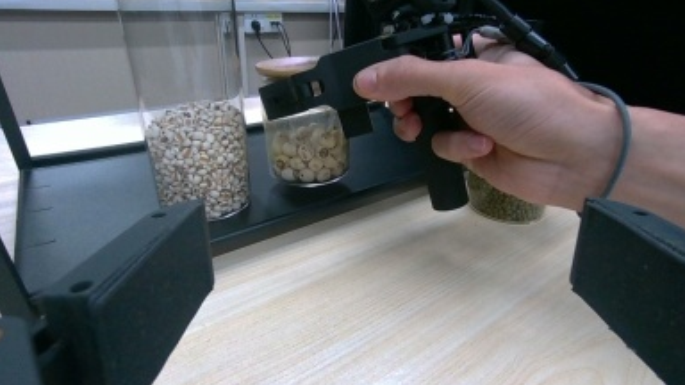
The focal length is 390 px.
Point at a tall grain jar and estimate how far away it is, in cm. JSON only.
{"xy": [177, 9], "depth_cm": 20.6}
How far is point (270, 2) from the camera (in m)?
1.935
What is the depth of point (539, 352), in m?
0.190
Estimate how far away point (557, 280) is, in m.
0.242
